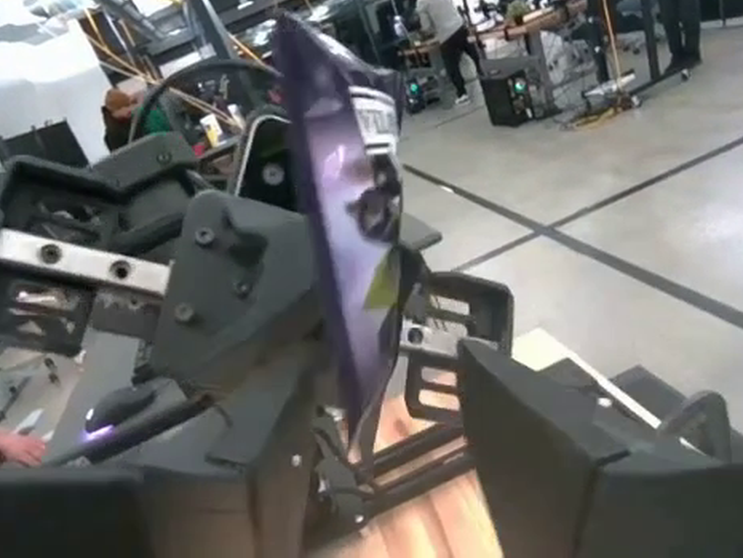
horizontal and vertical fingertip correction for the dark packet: left: 0.4 inches, then up: 2.1 inches
